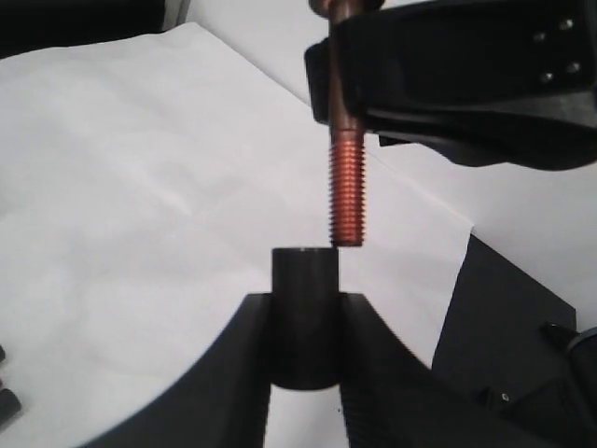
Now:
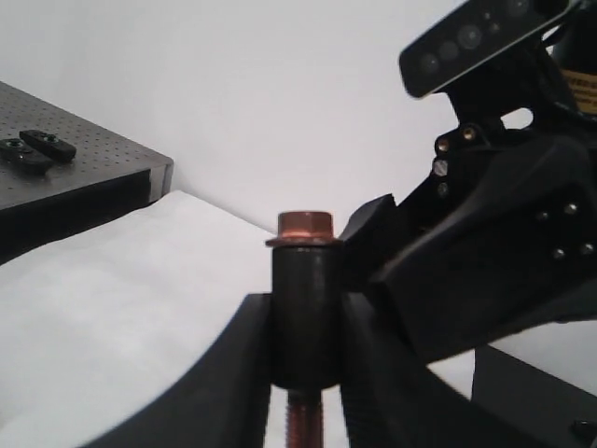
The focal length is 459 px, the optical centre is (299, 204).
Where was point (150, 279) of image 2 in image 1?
[157, 108]
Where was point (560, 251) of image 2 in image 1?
moved
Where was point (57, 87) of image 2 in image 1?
out of view
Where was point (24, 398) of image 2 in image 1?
[20, 193]
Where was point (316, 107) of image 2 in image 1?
out of view
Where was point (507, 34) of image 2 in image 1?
moved
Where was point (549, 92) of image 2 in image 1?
moved
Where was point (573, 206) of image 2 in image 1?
moved
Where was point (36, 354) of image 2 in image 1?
[35, 155]
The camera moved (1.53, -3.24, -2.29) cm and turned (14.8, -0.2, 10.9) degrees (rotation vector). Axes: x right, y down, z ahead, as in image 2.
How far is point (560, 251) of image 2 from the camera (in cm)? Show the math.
In image 1: it moved, so can't triangulate
Depth ~ 13.3 cm
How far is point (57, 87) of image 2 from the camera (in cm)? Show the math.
In image 1: out of view, so can't triangulate
Depth ~ 88.1 cm
